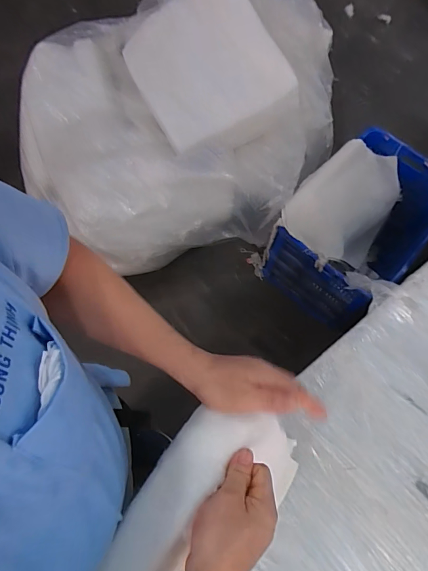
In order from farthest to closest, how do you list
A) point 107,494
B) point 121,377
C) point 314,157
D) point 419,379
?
point 314,157 → point 419,379 → point 121,377 → point 107,494

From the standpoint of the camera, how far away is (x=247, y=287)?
5.171 ft

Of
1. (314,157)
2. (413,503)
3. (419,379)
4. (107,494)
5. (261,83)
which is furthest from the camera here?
(314,157)

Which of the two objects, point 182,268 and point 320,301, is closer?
point 320,301

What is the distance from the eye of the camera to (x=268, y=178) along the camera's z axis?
1.308m

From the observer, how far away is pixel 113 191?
1141 millimetres

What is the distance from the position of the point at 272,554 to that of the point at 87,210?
985 millimetres

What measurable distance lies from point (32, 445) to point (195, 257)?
136.6 centimetres

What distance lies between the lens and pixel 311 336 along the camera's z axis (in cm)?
146.5

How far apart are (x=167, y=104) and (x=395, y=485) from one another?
1445mm

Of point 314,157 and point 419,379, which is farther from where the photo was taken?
point 314,157

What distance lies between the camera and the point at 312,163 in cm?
150.9

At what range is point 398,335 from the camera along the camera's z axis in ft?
2.802

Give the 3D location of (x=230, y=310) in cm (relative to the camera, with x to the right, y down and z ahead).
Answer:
(7.1, 10.4, 156.7)

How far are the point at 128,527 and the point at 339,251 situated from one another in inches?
44.95

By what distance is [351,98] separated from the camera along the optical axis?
6.529 ft

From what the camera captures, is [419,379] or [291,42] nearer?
[419,379]

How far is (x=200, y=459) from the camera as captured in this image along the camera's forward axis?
0.400 metres

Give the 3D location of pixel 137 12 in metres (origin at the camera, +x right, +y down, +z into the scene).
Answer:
(-0.308, -1.100, 1.496)

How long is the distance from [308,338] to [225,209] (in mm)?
607

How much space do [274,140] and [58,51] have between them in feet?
2.921

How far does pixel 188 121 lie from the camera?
56.61 inches

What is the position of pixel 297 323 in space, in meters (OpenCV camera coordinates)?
(0.338, 0.153, 1.499)
